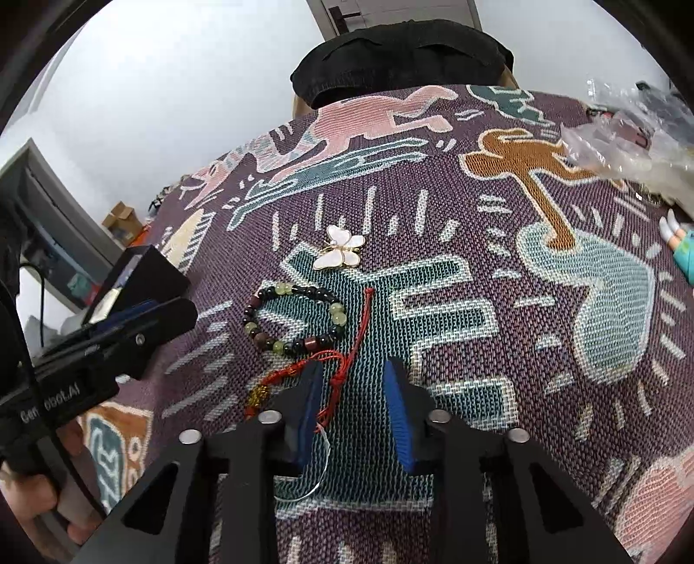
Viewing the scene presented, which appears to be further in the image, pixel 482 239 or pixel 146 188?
pixel 146 188

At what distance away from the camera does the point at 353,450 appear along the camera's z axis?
110 mm

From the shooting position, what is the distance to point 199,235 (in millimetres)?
288

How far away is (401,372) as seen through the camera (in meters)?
0.106

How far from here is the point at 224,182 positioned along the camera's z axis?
374 millimetres

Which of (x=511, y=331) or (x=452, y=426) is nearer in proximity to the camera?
(x=452, y=426)

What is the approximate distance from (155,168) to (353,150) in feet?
6.793

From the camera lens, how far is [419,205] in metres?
0.189

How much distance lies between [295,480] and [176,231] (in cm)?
38.6

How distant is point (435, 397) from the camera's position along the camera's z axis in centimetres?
11.3

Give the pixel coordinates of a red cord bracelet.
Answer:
[343,360]

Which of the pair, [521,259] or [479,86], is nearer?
[521,259]

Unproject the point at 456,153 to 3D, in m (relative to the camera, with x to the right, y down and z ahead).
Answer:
(0.101, -0.138, 0.214)

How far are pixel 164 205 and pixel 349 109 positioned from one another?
1.287ft

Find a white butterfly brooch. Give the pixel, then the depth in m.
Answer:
(341, 250), 0.181 m

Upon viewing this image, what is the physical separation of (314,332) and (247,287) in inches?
3.17

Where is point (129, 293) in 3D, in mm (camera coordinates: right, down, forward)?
(-194, -4, 175)

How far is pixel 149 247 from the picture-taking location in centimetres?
18.8

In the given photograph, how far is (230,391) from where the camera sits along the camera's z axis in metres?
0.149
